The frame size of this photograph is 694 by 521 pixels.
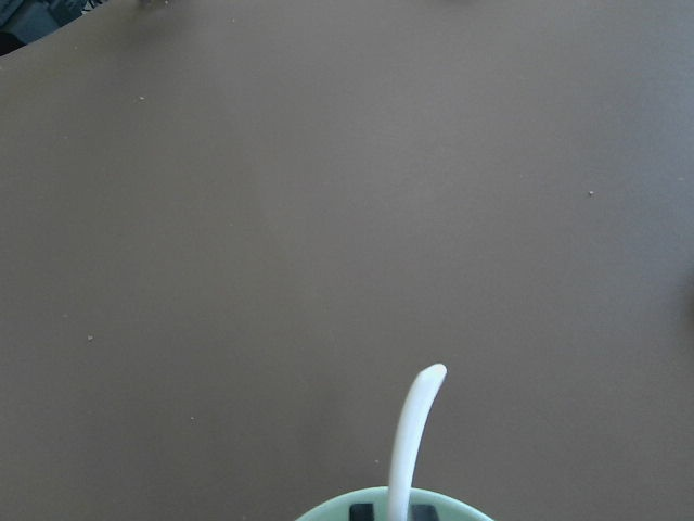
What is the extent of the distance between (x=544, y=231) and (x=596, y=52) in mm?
156

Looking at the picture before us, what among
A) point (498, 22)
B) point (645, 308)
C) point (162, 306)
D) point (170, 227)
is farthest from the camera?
point (498, 22)

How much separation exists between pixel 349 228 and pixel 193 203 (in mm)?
121

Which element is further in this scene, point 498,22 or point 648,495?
point 498,22

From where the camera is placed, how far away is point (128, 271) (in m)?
0.346

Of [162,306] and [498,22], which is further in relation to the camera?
[498,22]

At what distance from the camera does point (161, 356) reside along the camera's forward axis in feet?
1.016

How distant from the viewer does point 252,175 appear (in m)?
0.367

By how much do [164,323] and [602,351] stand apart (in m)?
0.257

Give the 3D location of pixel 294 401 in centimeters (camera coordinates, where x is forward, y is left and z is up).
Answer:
(28.1, 3.0, -8.0)

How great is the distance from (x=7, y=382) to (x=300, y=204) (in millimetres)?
222

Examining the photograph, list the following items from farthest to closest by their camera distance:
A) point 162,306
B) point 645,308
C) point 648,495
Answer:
point 162,306 → point 645,308 → point 648,495

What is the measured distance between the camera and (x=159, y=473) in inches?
10.85

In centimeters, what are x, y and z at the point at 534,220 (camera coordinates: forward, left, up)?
(30.5, -11.3, 2.3)

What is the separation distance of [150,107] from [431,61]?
0.773 ft

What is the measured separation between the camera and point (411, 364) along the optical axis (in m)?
0.278

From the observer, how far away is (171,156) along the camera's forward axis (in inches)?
15.39

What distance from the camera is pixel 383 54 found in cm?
40.0

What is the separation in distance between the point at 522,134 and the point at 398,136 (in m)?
0.084

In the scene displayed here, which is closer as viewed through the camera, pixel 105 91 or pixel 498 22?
pixel 498 22

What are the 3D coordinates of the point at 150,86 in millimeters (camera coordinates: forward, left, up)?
(437, 173, 151)

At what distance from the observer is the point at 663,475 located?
0.230 metres

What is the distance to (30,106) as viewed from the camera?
45.6cm
